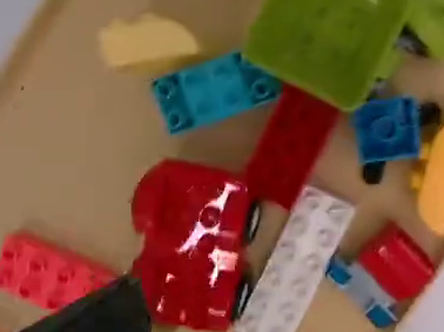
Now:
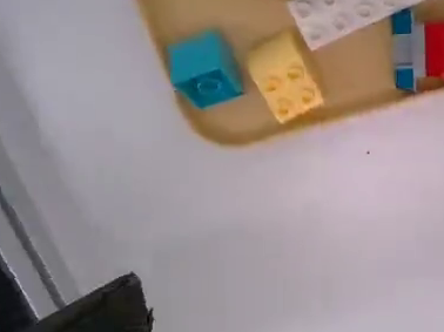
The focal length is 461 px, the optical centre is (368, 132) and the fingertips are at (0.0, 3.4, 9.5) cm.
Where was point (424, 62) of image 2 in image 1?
[384, 291]
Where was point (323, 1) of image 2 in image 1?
[261, 308]
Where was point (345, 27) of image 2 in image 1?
[295, 314]
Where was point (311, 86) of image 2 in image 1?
out of view
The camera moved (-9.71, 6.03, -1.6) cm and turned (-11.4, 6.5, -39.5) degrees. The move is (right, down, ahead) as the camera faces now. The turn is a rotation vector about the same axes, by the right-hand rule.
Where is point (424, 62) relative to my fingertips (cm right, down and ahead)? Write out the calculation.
Same point in image 1: (384, 291)
Lens distortion: small
Without the rotation = (384, 291) rotated by (11.4, -6.5, 39.5) degrees = (264, 160)
Shift in x = 264 − 424 = -160 px
Pixels from centre = 264 − 368 = -104 px
Depth = (focal length × move right − pixels from centre × move ahead) / shift = (461 × (-9.71) − (-104) × (-1.6)) / (-160) = (-4476.31 − 166.4) / (-160) = -4642.71 / (-160) = 29.0 cm
Right of the camera = (x − centre x) × depth / focal length = (424 − 368) × 29.0 / 461 = 3.5 cm
Down from the camera = (y − centre y) × depth / focal length = (62 − 132) × 29.0 / 461 = -4.4 cm
From the fingertips = (right, down, depth) − fingertips = (3.5, -4.4, 29.0) − (0.0, 3.4, 9.5) = (3.5, -7.8, 19.5) cm
If I closed now, would that point be between the fingertips? no
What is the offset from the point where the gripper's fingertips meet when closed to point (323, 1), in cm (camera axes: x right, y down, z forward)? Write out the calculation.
Same point in image 1: (261, 308)
Lens distortion: small
Without the rotation = (261, 308) rotated by (11.4, -6.5, 39.5) degrees = (154, 97)
Shift in x = 154 − 323 = -169 px
Pixels from centre = 154 − 368 = -214 px
Depth = (focal length × move right − pixels from centre × move ahead) / shift = (461 × (-9.71) − (-214) × (-1.6)) / (-169) = (-4476.31 − 342.4) / (-169) = -4818.71 / (-169) = 28.5 cm
Right of the camera = (x − centre x) × depth / focal length = (323 − 368) × 28.5 / 461 = -2.8 cm
Down from the camera = (y − centre y) × depth / focal length = (1 − 132) × 28.5 / 461 = -8.1 cm
From the fingertips = (right, down, depth) − fingertips = (-2.8, -8.1, 28.5) − (0.0, 3.4, 9.5) = (-2.8, -11.5, 19.0) cm
If I closed now, would that point be between the fingertips? no
